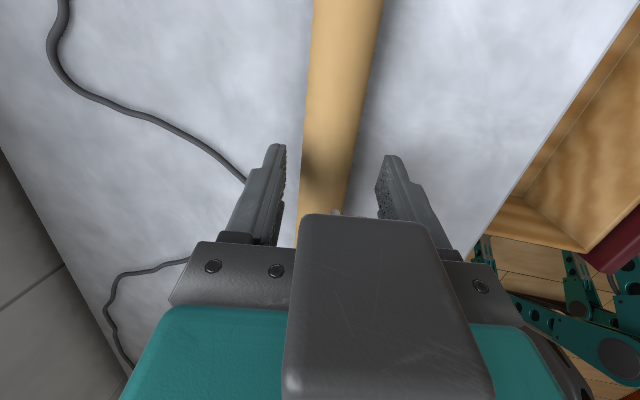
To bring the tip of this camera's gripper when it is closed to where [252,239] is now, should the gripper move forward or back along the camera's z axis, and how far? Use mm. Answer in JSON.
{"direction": "back", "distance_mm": 68}

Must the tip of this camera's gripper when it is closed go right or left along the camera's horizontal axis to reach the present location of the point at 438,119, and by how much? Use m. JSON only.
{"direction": "right", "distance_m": 0.077}

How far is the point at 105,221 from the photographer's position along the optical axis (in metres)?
0.260

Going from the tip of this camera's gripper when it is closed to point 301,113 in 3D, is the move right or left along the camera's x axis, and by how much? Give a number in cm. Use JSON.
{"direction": "left", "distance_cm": 2.3}

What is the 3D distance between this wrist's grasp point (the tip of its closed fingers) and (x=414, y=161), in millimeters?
75

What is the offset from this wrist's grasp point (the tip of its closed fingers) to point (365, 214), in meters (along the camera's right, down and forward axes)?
(0.033, 0.035, 0.063)

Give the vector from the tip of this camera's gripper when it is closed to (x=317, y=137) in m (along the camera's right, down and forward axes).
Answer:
(-0.010, -0.019, -0.005)

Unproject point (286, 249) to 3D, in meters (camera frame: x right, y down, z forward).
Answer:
(-0.010, 0.015, 0.074)

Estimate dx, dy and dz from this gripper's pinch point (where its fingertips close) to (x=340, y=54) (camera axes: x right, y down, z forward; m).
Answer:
(0.002, -0.056, -0.031)

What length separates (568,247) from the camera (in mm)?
291

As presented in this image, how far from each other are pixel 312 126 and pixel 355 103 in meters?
0.029

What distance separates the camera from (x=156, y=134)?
0.661 feet

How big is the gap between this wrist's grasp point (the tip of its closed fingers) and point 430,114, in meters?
0.083

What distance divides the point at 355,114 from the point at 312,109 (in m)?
0.027

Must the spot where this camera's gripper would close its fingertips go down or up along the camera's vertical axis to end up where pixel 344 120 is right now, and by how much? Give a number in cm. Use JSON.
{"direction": "up", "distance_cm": 2.7}

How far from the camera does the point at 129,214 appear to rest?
9.89 inches

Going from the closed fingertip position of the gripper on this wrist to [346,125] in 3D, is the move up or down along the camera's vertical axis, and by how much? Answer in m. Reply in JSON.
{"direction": "up", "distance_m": 0.025}

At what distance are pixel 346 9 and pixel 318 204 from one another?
114 millimetres

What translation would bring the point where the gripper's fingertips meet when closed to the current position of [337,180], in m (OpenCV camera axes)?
(0.004, 0.007, 0.010)

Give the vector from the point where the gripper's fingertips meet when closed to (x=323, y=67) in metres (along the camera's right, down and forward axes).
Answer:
(-0.007, -0.052, -0.025)
